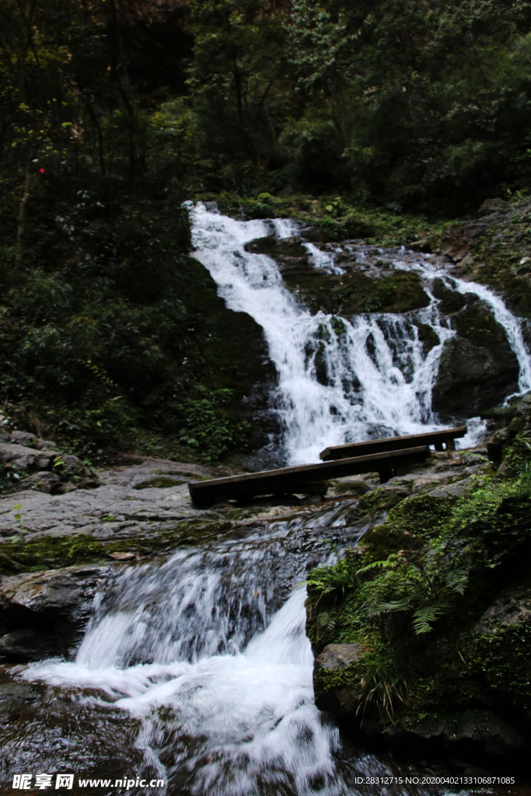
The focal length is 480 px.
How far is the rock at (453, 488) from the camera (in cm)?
368.8
